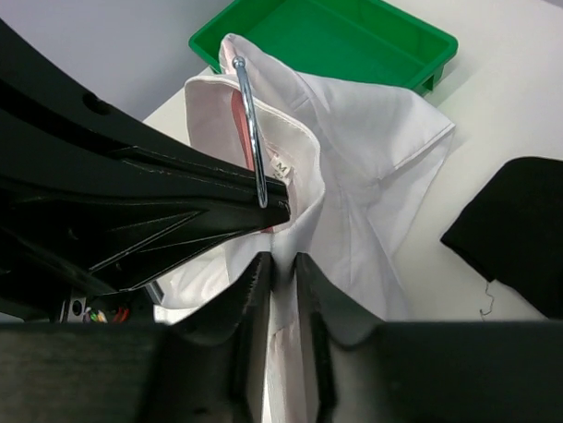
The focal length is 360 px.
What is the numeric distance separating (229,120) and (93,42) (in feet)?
1.68

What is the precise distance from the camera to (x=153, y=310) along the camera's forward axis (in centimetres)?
50.6

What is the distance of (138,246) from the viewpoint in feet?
0.45

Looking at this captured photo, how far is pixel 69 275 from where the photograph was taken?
130mm

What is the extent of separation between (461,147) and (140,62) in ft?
1.79

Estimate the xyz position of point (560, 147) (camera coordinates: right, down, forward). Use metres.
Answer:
(0.348, -0.080, 0.442)

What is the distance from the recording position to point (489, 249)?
0.40 metres

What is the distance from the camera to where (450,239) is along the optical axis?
1.397 ft

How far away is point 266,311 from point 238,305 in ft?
0.13

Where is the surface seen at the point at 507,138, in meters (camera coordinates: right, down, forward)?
(0.295, -0.095, 0.465)

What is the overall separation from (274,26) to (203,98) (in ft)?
1.83

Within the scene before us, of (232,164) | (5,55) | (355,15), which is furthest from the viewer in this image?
(355,15)

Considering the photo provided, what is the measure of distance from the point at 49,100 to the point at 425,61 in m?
0.55

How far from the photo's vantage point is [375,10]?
0.55 meters

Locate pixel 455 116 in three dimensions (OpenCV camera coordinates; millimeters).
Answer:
(243, -132, 499)

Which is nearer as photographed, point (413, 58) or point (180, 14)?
point (413, 58)

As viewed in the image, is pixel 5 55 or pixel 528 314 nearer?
pixel 5 55

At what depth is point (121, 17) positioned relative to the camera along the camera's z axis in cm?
57.3

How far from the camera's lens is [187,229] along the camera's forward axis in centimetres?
14.5

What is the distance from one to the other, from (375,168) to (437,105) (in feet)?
0.57

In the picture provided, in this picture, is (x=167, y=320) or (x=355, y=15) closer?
(x=167, y=320)

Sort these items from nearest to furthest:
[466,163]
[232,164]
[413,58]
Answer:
[232,164] → [466,163] → [413,58]

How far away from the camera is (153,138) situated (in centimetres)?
12.6
